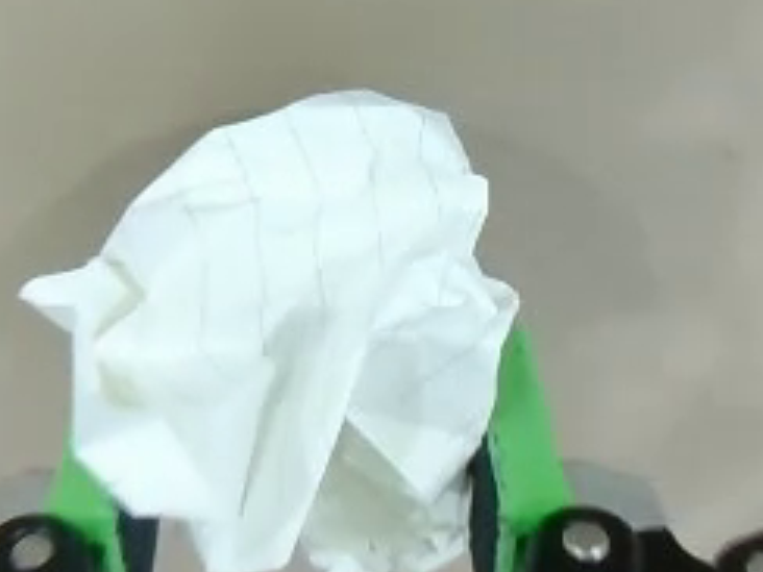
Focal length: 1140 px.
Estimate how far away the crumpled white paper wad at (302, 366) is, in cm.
12.2
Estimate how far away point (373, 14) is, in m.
0.149
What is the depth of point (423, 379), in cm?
12.0
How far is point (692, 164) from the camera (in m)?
0.165
